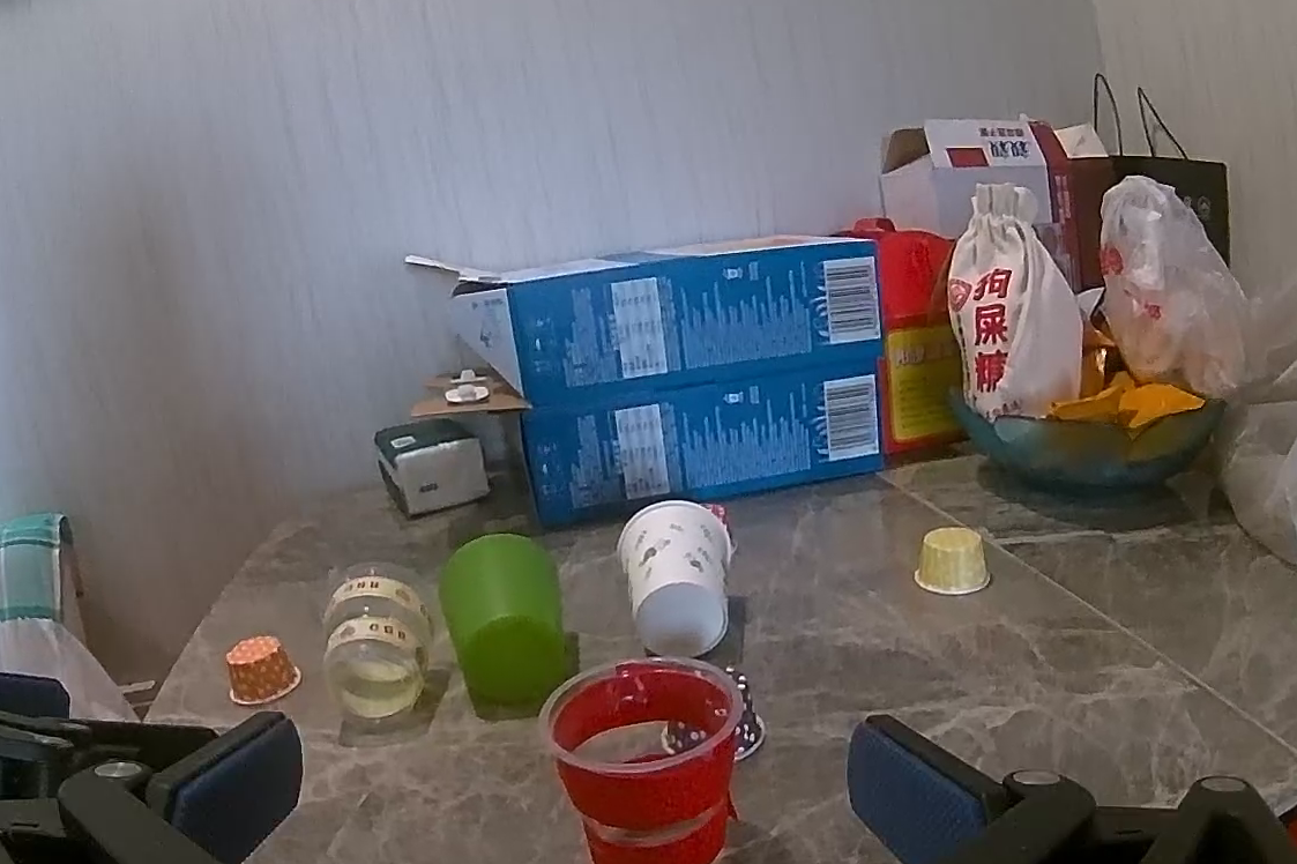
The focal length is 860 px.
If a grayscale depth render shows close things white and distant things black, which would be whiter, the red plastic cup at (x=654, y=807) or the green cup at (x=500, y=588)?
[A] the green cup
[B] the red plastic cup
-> B
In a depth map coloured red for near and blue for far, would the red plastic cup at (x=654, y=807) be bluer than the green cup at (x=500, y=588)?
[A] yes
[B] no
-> B
